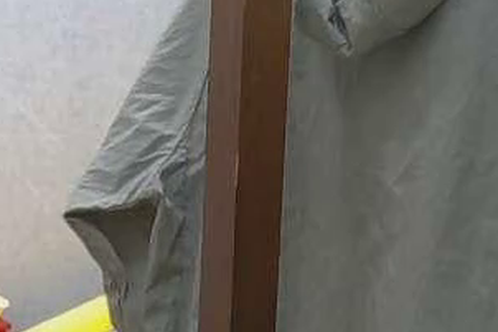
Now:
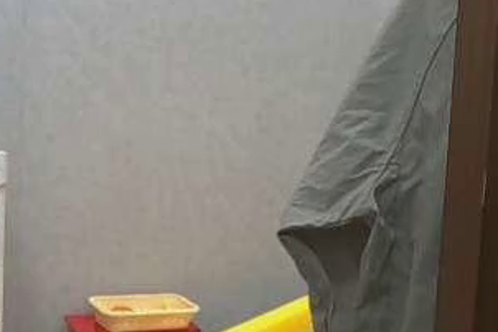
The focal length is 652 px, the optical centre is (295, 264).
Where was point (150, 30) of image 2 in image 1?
out of view
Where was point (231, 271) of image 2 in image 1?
[46, 262]
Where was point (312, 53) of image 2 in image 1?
[128, 34]
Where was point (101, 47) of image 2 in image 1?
out of view
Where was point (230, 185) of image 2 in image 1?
[41, 171]
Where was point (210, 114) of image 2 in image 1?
[15, 95]
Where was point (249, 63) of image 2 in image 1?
[58, 41]
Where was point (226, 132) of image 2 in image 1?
[35, 115]
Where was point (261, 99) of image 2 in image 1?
[73, 80]
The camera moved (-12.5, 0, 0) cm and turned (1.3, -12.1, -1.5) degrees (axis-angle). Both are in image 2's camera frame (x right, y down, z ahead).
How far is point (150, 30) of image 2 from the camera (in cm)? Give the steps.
Match in image 1: out of view, so can't triangulate
Depth by eye ≈ 192.3 cm
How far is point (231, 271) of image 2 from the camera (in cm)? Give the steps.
Match in image 1: (46, 262)
Lens distortion: small
With the camera's turn undone = (46, 262) rotated by (-1.3, 12.1, 1.5) degrees = (194, 272)
Disparity in x = 194 - 231 = -37 px
Pixels from centre = 194 - 295 = -101 px
Depth = (focal length * move right - pixels from centre * move ahead) / disparity = (652 * (-12.5) - (-101) * 0) / (-37) = (-8150 - 0) / (-37) = -8150 / (-37) = 220.3 cm
